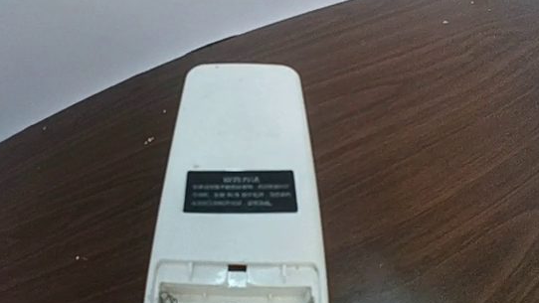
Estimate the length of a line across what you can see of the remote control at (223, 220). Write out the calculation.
Physical size: about 5.2 cm
Endpoints: (157, 220), (320, 221)
Apparent size = sqrt((320 - 157)^2 + (221 - 220)^2) = 163 px
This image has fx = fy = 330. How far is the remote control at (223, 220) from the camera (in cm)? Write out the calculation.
Distance = focal length * physical size / apparent size = 330 * 5.2 / 163 = 10.5 cm
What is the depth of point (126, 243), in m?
0.244
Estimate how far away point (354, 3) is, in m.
0.475
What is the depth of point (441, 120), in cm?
25.2
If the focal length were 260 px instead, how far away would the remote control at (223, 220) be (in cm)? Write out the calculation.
Distance = focal length * physical size / apparent size = 260 * 5.2 / 163 = 8.3 cm
